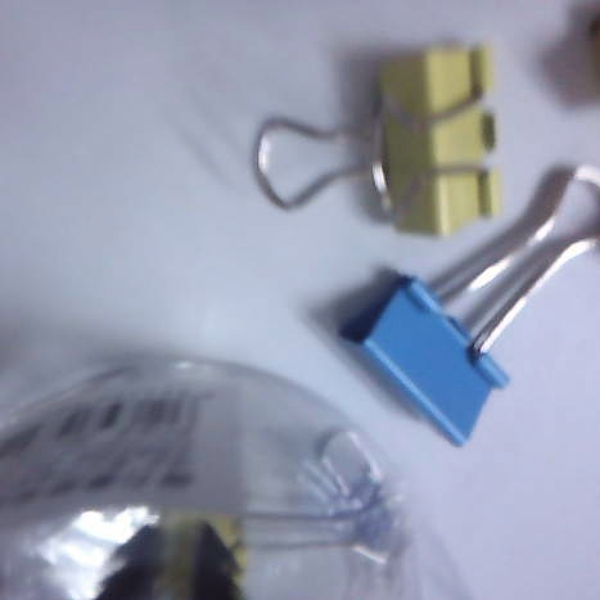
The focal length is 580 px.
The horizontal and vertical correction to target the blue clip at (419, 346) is 0.039 metres right and 0.028 metres up.
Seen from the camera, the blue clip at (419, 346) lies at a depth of 0.095 metres.
